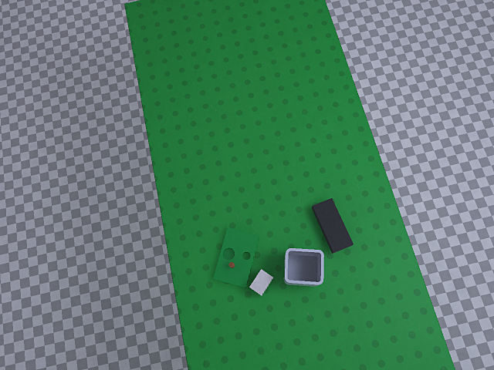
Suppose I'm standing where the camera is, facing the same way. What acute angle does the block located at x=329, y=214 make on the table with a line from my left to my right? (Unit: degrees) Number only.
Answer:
69
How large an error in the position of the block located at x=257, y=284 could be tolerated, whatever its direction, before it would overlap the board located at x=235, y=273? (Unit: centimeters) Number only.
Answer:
1.0
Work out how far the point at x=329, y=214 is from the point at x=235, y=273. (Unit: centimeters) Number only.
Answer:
28.3
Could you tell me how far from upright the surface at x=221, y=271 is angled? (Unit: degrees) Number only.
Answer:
90
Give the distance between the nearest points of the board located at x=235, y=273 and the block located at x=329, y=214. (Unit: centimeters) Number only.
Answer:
15.6
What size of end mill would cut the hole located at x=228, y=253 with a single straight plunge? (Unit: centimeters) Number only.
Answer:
3.1
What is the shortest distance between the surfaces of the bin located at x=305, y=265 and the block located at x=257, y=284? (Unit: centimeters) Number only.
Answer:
2.7
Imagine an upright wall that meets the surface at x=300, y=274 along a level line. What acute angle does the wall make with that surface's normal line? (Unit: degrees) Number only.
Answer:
0
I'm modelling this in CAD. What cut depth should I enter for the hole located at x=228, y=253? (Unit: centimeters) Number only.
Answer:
0.8
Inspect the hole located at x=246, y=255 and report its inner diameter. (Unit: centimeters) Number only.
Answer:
2.1
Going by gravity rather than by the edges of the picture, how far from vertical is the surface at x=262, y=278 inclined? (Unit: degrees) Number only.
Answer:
90
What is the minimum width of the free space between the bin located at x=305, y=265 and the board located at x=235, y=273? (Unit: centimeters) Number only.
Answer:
7.6
